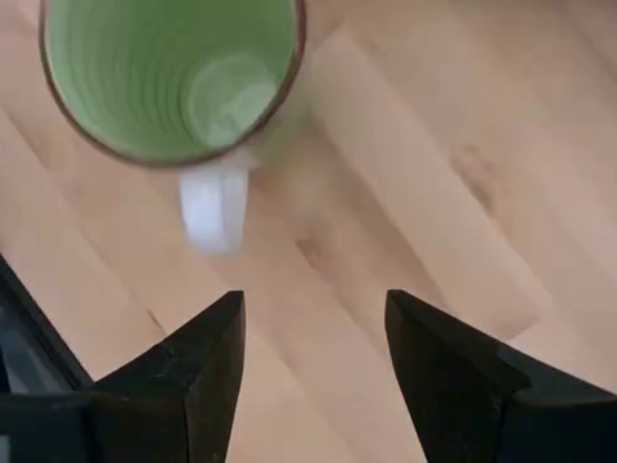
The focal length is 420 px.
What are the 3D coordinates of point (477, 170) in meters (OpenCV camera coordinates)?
(0.089, -0.032, 0.226)

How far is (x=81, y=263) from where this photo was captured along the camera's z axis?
241 millimetres

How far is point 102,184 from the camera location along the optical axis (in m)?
0.238

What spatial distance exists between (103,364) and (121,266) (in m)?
0.062

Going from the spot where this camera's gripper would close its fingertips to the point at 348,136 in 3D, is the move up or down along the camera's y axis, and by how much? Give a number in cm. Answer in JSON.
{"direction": "up", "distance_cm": 7.1}

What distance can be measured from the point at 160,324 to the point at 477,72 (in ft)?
0.735

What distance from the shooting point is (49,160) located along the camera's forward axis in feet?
0.784

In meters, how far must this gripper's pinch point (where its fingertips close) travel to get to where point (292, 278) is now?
0.126

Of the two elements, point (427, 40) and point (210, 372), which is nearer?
point (210, 372)

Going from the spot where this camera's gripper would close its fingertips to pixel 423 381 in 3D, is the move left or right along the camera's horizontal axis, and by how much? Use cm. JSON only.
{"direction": "right", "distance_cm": 2.0}

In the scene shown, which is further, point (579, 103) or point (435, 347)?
point (579, 103)

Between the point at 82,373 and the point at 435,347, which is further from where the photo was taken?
the point at 82,373

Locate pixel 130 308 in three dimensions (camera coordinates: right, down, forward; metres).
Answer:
(-0.106, 0.045, 0.241)

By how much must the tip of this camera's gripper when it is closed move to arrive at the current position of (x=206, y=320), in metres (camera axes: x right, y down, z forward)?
(-0.024, -0.001, -0.026)

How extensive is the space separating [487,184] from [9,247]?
28.1 cm

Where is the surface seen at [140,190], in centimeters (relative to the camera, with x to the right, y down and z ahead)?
(-9.8, -2.4, 23.7)

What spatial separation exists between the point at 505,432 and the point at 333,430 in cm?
19.5

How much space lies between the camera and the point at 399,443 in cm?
23.6

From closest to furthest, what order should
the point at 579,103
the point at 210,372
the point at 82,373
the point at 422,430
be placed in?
the point at 210,372, the point at 422,430, the point at 579,103, the point at 82,373

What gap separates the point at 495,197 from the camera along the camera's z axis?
0.743ft

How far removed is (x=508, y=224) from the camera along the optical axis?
0.227m

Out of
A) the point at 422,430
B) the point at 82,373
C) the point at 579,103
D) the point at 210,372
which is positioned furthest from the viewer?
the point at 82,373

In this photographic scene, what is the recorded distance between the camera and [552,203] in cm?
22.5

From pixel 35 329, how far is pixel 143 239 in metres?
0.092

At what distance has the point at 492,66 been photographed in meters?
0.224

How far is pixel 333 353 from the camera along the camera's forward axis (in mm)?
235

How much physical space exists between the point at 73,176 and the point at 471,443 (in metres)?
0.246
